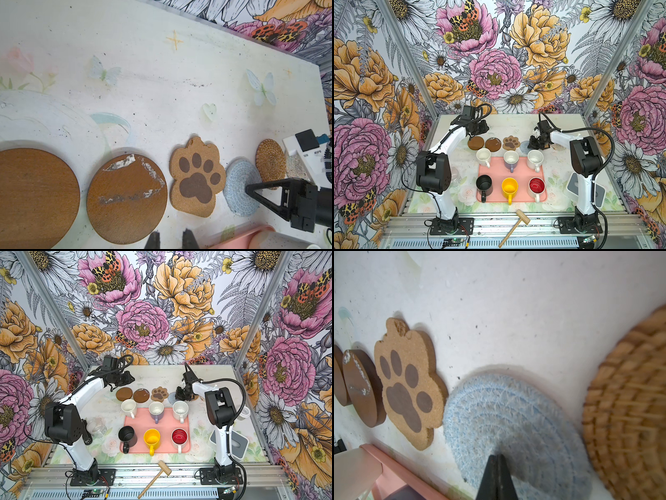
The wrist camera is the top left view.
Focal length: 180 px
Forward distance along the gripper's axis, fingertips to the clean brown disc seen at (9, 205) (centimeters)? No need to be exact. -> ~7 centimeters
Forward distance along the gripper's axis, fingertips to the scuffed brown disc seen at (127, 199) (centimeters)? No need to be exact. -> ~12 centimeters
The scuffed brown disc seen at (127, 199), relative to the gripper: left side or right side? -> left
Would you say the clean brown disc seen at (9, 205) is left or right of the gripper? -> left
